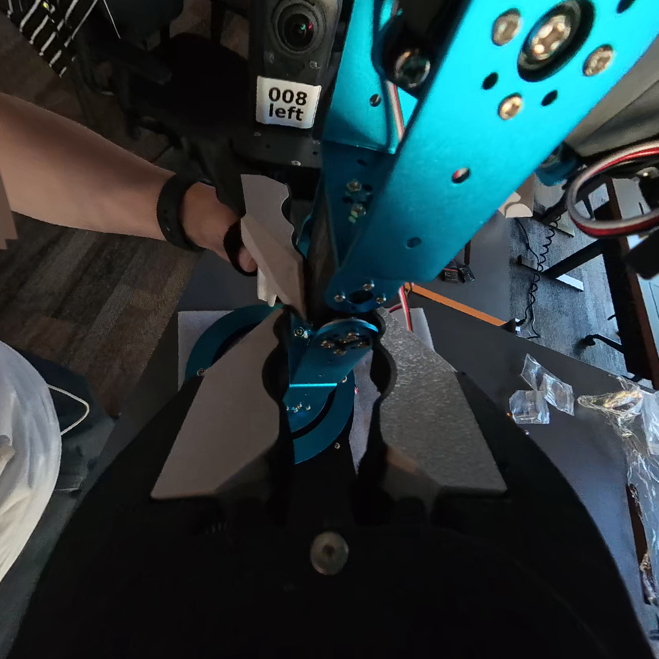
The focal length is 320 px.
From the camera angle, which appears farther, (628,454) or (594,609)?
(628,454)

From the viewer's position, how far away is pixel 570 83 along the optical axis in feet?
0.158

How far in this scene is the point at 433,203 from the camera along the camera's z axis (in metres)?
0.068

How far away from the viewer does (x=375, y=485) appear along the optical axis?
11.70 inches

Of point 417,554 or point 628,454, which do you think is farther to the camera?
point 628,454

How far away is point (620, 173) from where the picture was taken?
0.091 metres

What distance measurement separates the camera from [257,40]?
0.174 meters

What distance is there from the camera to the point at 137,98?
1137 millimetres

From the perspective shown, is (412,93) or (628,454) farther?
(628,454)

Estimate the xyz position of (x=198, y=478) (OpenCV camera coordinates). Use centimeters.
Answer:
(-2.7, 3.1, 6.5)

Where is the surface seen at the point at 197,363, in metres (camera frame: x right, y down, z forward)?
(-0.096, 0.025, 0.232)

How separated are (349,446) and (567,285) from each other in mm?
2582

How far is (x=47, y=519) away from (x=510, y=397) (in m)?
0.572

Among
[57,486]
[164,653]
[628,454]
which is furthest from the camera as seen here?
[628,454]

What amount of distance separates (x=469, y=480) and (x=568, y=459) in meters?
0.437

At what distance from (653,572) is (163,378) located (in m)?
0.584

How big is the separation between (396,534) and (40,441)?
1.347 feet

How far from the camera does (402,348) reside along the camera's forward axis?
0.337ft

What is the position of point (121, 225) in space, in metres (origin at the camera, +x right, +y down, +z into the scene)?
(-0.183, -0.091, 0.282)

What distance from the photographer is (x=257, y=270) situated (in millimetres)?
195

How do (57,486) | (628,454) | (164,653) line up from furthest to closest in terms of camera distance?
(628,454)
(57,486)
(164,653)

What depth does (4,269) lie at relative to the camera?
123.1cm

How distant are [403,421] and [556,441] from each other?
0.426 meters
